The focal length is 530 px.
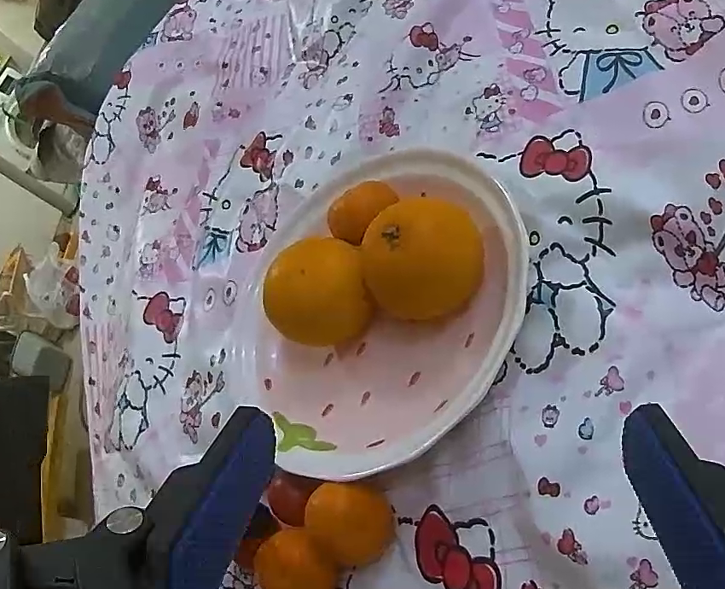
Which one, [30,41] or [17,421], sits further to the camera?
[30,41]

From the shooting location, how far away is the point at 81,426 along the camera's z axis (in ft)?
5.158

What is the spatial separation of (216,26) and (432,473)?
0.569 m

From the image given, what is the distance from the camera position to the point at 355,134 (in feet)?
1.171

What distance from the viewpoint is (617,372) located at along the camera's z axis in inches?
7.65

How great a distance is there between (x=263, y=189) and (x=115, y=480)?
0.262 m

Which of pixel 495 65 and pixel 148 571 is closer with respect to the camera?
pixel 148 571

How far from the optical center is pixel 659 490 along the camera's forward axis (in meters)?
0.085

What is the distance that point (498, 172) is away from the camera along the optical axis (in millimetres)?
277

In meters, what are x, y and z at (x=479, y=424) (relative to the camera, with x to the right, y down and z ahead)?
(0.051, 0.058, 0.225)

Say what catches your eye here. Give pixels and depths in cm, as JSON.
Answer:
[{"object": "plate", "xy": [469, 388], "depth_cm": 22.7}, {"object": "loose fruit", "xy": [346, 520], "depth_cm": 22.5}]

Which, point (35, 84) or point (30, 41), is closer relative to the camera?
point (35, 84)

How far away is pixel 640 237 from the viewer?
0.706 ft

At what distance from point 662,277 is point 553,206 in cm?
6.5

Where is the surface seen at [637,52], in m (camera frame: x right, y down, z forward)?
(0.152, -0.139, 0.247)

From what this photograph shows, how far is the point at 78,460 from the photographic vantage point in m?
1.518

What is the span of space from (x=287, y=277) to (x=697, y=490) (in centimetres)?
23.9

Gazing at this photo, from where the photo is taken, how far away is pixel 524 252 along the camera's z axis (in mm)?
231
